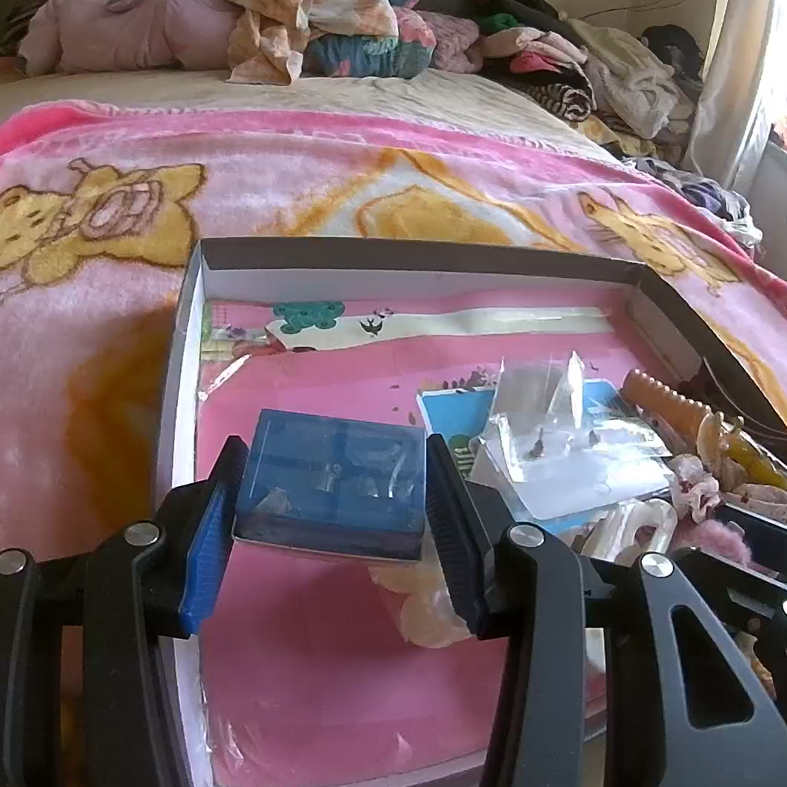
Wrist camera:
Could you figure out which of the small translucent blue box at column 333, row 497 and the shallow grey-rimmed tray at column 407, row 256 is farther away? The shallow grey-rimmed tray is further.
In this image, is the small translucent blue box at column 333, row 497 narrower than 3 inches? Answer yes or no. yes
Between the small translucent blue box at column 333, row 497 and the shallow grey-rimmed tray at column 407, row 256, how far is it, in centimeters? Around 17.1 centimeters.
